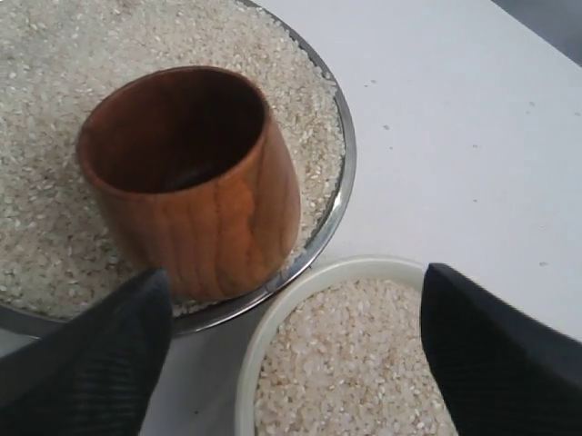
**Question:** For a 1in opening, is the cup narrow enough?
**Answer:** No

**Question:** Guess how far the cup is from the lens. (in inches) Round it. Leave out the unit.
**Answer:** 5

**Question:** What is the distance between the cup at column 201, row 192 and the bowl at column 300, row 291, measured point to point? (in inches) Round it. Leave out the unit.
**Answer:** 3

